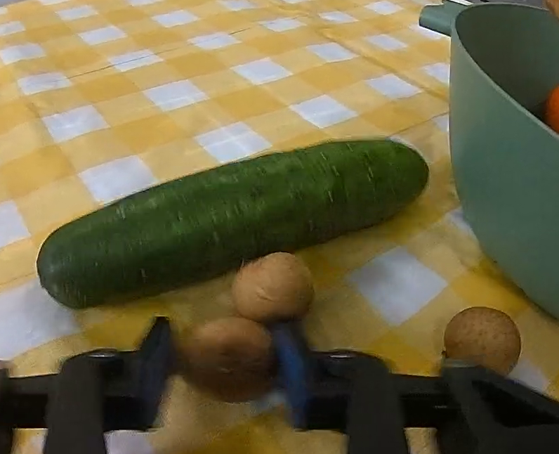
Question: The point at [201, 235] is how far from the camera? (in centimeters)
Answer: Approx. 16.1cm.

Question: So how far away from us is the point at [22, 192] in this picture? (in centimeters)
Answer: Approx. 21.1cm.

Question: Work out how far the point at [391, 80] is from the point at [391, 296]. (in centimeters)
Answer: Approx. 18.3cm.

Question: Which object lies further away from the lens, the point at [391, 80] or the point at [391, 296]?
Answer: The point at [391, 80].

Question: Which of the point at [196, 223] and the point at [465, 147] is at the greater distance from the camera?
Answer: The point at [465, 147].

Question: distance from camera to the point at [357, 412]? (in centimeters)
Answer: Approx. 8.2cm.

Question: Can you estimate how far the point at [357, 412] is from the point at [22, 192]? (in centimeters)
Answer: Approx. 18.5cm.

